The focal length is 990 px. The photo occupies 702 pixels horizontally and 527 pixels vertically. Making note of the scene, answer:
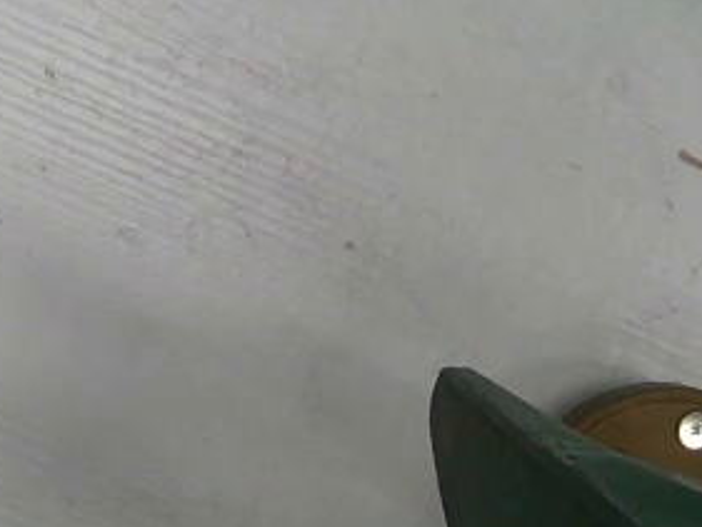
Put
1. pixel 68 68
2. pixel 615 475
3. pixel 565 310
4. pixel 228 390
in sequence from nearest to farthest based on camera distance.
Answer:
1. pixel 615 475
2. pixel 68 68
3. pixel 228 390
4. pixel 565 310

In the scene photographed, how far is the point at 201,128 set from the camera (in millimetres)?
310

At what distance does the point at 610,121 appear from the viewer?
0.347 metres

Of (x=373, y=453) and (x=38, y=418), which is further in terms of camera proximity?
(x=373, y=453)

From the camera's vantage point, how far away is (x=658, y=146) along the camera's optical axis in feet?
1.156

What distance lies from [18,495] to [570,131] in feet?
0.714

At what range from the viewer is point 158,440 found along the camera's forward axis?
0.312 m

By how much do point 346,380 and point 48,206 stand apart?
112 millimetres

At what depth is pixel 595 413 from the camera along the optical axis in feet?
1.059

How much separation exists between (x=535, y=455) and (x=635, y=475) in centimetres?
1.1

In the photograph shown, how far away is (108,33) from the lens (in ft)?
0.984

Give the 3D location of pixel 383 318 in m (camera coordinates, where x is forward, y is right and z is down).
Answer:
(0.330, 0.010, 0.018)

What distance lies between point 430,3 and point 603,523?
26.0 centimetres

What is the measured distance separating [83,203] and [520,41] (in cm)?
15.3

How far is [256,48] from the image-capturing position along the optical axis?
31.3cm

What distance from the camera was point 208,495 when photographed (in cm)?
31.8

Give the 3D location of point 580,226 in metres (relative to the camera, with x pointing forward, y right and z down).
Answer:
(0.347, 0.076, -0.013)

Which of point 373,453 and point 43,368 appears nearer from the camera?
point 43,368

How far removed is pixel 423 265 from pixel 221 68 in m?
0.093

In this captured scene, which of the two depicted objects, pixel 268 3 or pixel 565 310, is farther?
pixel 565 310

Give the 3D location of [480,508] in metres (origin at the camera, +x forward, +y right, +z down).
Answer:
(0.129, 0.016, 0.031)

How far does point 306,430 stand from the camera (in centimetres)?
32.5

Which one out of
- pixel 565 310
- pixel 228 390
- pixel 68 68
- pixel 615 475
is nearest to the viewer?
pixel 615 475
